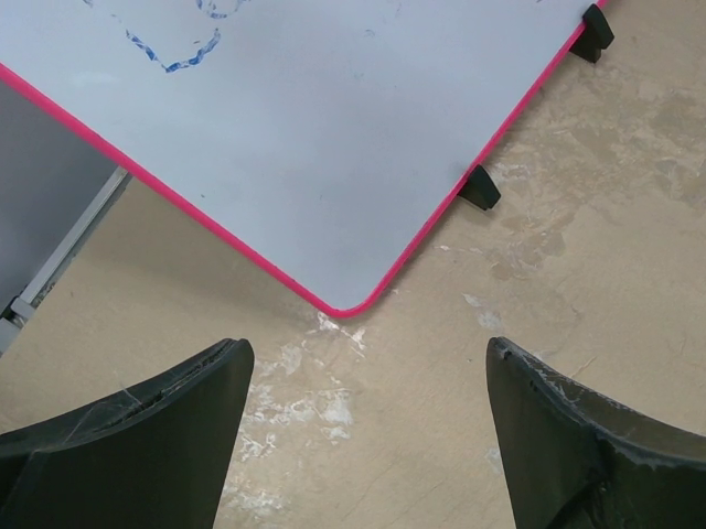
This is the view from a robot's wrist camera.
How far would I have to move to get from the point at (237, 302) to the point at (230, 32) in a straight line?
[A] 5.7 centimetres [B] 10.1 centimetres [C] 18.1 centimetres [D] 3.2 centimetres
C
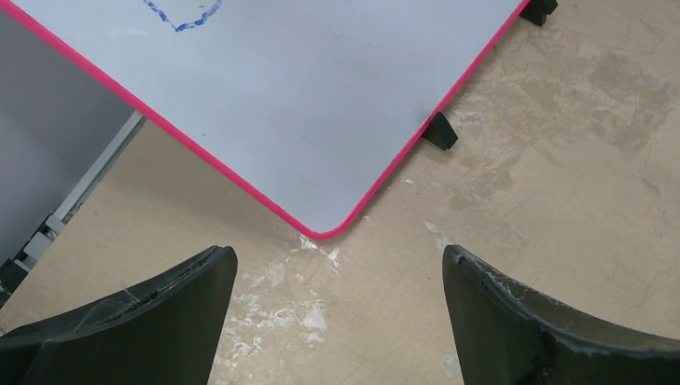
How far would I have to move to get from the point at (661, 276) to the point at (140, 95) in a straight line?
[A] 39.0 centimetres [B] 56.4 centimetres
A
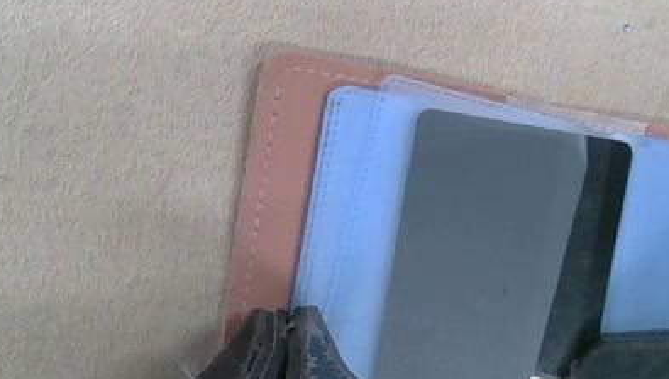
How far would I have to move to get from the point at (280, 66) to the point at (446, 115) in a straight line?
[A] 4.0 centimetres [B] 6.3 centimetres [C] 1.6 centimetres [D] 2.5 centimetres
A
